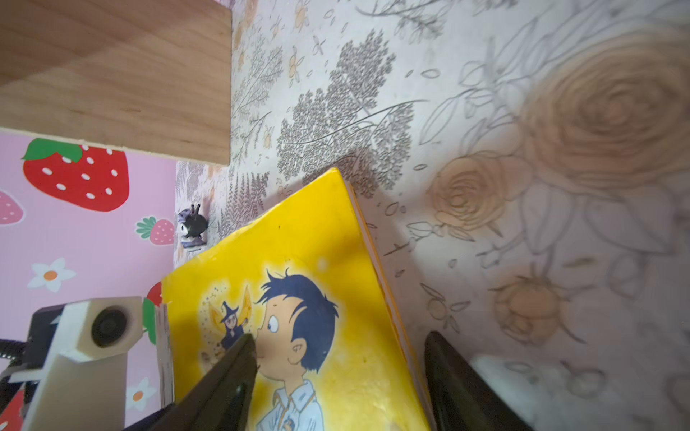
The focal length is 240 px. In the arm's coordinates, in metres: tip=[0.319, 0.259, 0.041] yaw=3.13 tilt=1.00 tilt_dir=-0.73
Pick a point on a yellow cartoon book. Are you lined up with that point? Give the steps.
Yellow cartoon book: at (288, 283)
Spot straight below the gripper: (352, 343)
Gap right in the image ≈ -0.038 m
Gap up in the image ≈ 0.019 m
Image right, in the arm's axes = (cos(yaw), sin(yaw)) = (cos(3.13), sin(3.13)) = (-1.000, 0.012)
Image up, in the arm's axes = (-sin(yaw), cos(yaw)) = (-0.012, -1.000)
Move = gap right × image right + gap up × image up = -0.038 × (-1.000, 0.012) + 0.019 × (-0.012, -1.000) = (0.038, -0.019) m
New position = tip + move = (0.319, 0.259) + (0.038, -0.019) = (0.357, 0.240) m
Length of the move = √(0.038² + (-0.019)²) = 0.042 m
Lined up (within 0.02 m)? 0.042 ≥ 0.02, so no
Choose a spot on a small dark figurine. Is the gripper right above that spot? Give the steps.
Small dark figurine: at (192, 222)
Spot straight below the gripper: (352, 343)
Gap right in the image ≈ -0.329 m
Gap up in the image ≈ 0.066 m
Image right, in the arm's axes = (cos(yaw), sin(yaw)) = (cos(3.13), sin(3.13)) = (-1.000, 0.012)
Image up, in the arm's axes = (-sin(yaw), cos(yaw)) = (-0.012, -1.000)
Move = gap right × image right + gap up × image up = -0.329 × (-1.000, 0.012) + 0.066 × (-0.012, -1.000) = (0.328, -0.070) m
New position = tip + move = (0.319, 0.259) + (0.328, -0.070) = (0.647, 0.189) m
Length of the move = √(0.328² + (-0.070)²) = 0.335 m
Lined up (within 0.02 m)? 0.335 ≥ 0.02, so no
